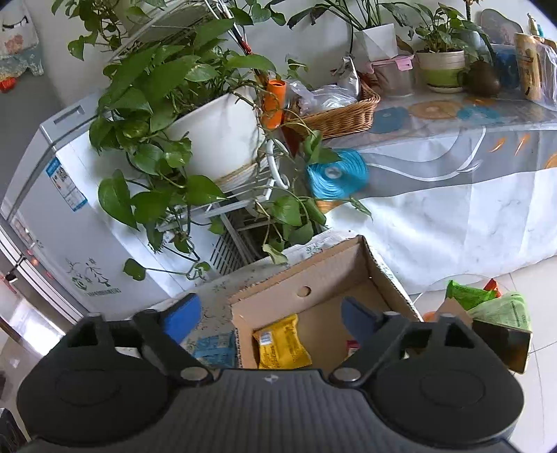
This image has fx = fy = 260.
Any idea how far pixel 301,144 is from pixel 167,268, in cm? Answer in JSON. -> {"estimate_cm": 36.9}
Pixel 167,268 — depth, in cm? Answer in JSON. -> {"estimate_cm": 52.2}
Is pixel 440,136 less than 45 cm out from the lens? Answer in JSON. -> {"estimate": true}
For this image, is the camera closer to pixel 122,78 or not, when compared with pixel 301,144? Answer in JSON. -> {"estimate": true}
